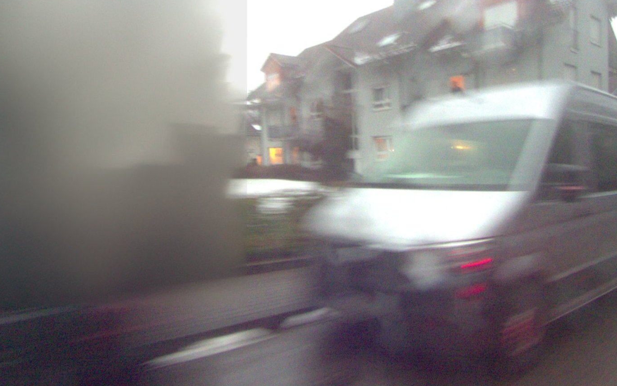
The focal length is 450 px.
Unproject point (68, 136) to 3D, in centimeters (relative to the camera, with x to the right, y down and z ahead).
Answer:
(-498, -113, 913)

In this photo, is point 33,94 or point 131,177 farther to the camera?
point 131,177

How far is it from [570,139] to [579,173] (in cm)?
87

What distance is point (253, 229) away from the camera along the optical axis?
6.70 meters

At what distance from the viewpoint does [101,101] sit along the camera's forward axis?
9479 mm

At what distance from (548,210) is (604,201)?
4.16ft

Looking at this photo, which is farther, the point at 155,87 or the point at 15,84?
the point at 155,87

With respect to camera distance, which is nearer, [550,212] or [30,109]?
[550,212]

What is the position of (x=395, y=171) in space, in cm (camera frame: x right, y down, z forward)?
(95, -23, 489)

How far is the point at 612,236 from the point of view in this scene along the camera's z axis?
4765mm

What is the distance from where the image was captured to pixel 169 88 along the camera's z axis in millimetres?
10402

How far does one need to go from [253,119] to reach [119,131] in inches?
1384

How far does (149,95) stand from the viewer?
10131 mm

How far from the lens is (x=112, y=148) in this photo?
9682mm

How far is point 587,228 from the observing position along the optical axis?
4.21 meters

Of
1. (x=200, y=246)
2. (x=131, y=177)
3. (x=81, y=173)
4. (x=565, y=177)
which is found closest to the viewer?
(x=565, y=177)

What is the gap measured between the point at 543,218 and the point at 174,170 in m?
8.58

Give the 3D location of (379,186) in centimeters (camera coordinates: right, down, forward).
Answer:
(69, -6, 435)

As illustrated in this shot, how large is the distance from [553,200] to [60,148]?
9.08 meters

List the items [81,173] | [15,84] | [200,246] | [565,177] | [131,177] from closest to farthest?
[565,177] < [200,246] < [15,84] < [81,173] < [131,177]

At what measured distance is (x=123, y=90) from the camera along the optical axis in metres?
9.76

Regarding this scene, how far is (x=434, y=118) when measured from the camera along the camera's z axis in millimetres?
4927

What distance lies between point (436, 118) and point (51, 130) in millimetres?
7768
